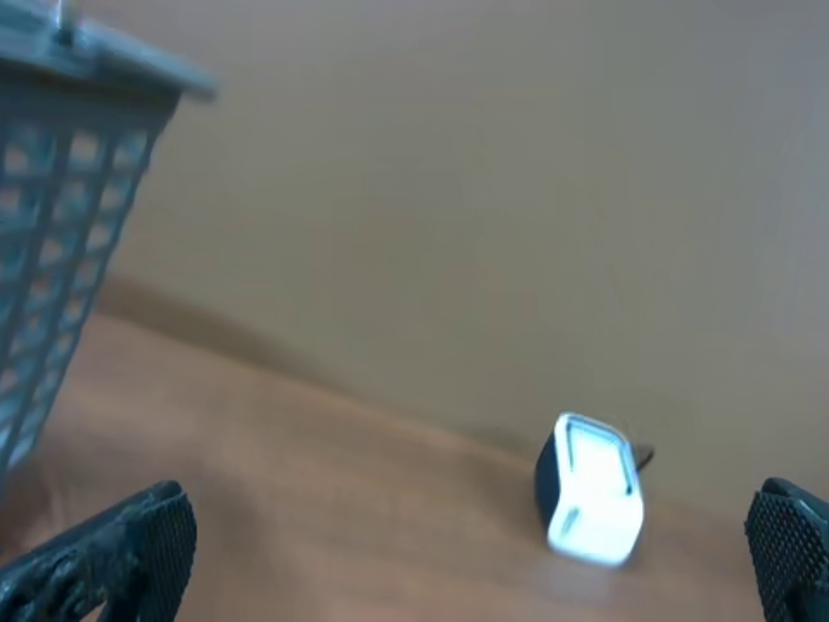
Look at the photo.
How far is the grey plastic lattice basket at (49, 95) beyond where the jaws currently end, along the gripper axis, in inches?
5.0 in
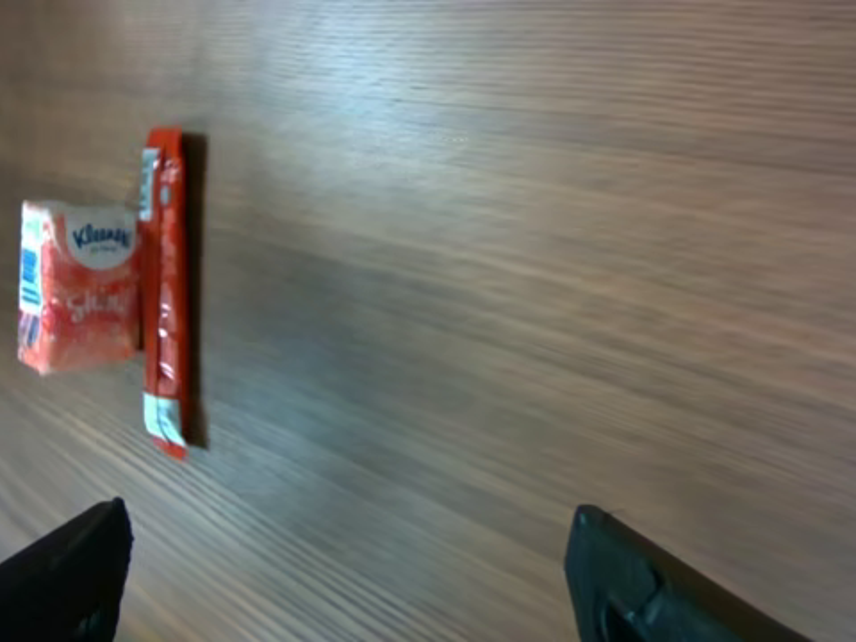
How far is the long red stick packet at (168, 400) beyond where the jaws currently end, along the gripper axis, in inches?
6.3 in
